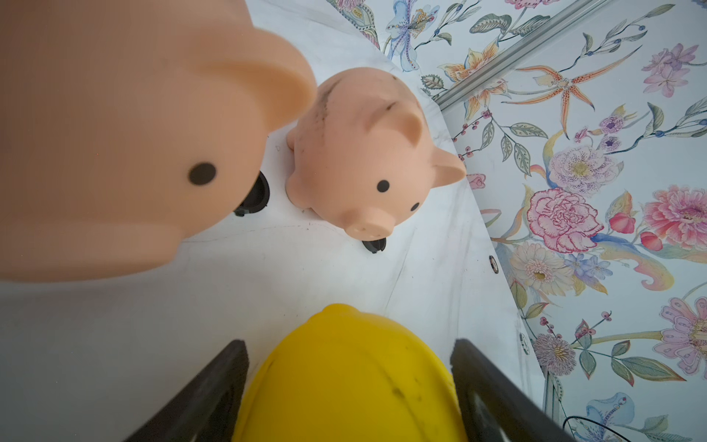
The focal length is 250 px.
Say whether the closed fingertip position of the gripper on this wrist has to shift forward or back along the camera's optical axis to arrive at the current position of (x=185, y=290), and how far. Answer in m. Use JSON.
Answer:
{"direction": "forward", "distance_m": 0.027}

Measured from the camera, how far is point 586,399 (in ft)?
1.893

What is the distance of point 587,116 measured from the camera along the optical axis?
0.577m

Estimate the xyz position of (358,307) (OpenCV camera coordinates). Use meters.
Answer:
(0.007, 0.071, 0.206)

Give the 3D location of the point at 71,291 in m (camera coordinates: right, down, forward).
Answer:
(-0.108, 0.028, 0.095)

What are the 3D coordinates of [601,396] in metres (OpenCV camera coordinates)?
(0.572, 0.386, 0.561)

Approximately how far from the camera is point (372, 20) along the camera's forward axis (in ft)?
1.610

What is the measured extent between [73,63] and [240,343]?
0.276 feet

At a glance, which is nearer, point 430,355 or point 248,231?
point 430,355

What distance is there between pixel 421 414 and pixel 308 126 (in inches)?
5.87

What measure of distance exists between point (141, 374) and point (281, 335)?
0.066 m

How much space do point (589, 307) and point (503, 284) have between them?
0.668 ft

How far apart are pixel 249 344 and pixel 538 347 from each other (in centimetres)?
77.3

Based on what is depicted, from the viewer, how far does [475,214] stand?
61.7cm

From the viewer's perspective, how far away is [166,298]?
0.116m

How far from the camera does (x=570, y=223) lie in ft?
1.955

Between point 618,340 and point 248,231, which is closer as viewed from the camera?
point 248,231

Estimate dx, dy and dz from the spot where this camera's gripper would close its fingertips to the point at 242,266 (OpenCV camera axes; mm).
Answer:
(-64, -22, 52)

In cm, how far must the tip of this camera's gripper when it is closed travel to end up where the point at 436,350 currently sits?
22.0

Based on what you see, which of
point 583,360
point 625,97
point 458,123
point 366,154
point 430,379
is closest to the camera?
point 430,379

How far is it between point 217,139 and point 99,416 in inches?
4.20

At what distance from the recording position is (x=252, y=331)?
0.139 metres

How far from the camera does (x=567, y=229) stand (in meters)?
0.598

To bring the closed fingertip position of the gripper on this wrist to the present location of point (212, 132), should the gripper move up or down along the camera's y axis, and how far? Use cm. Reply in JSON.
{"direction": "up", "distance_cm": 7.1}

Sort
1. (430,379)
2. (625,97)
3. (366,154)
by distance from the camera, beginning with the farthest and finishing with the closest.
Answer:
(625,97) → (366,154) → (430,379)

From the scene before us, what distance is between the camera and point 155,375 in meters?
0.104

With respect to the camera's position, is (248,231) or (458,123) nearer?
(248,231)
